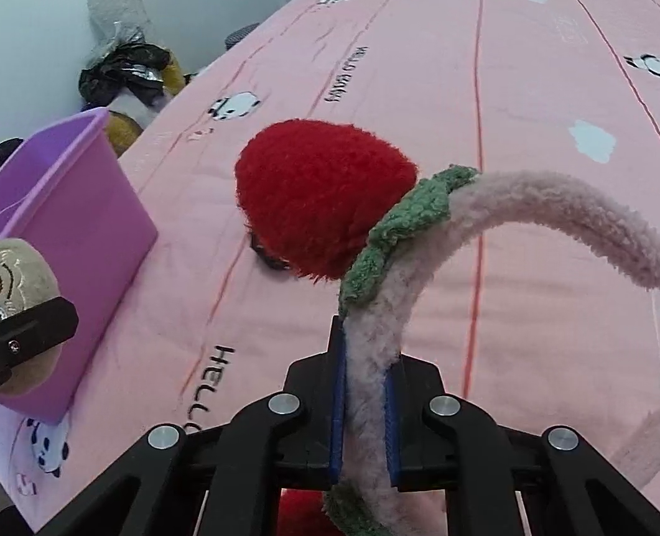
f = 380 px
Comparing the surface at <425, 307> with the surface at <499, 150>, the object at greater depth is the surface at <499, 150>.
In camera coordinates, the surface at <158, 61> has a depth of 144 cm.
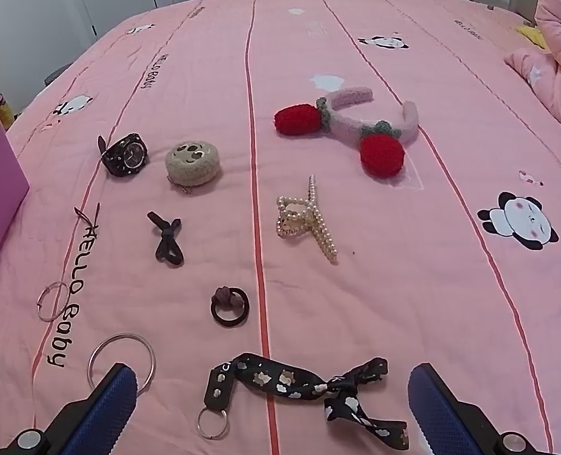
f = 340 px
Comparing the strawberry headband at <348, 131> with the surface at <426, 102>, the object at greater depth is the surface at <426, 102>.
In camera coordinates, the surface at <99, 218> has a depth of 41 cm.
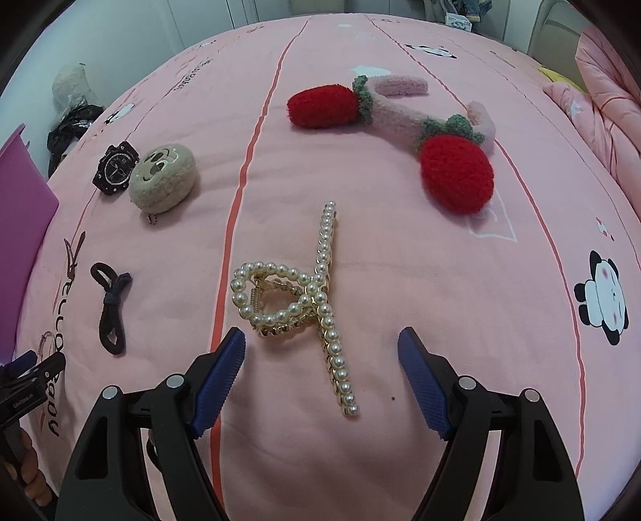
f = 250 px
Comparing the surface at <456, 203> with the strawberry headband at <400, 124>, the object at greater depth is the strawberry headband at <400, 124>.
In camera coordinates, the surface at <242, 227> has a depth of 16 cm.
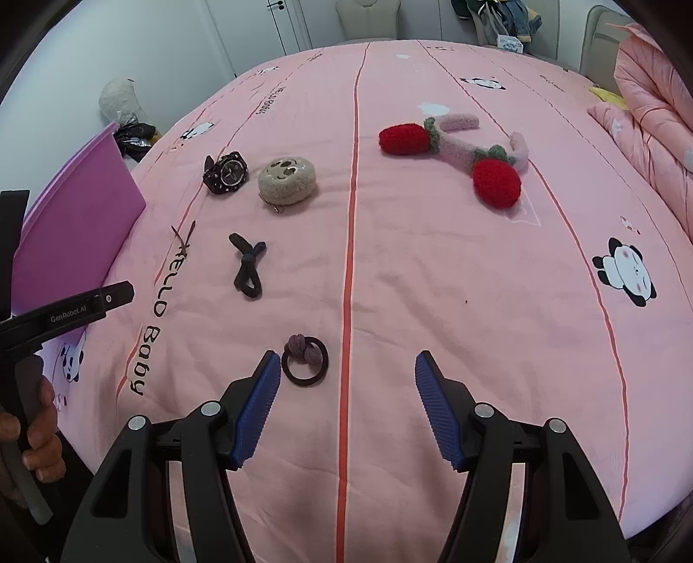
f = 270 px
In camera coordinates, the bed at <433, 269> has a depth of 22 cm.
